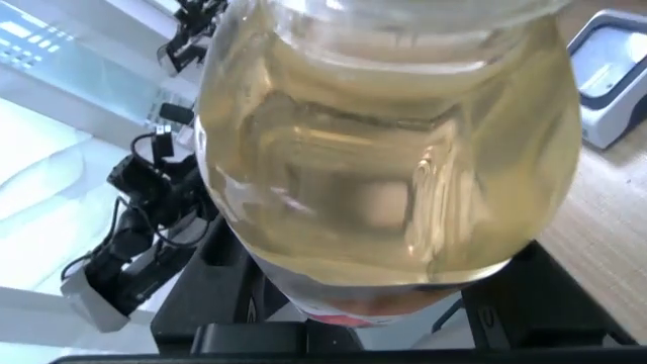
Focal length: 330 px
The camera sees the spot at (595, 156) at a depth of 37.4 centimeters.
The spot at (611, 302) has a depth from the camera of 31.3 centimeters.
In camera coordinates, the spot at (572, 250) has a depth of 35.4 centimeters.
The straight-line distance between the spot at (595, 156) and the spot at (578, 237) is 9.7 centimeters.
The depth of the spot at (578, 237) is 35.4 centimeters.
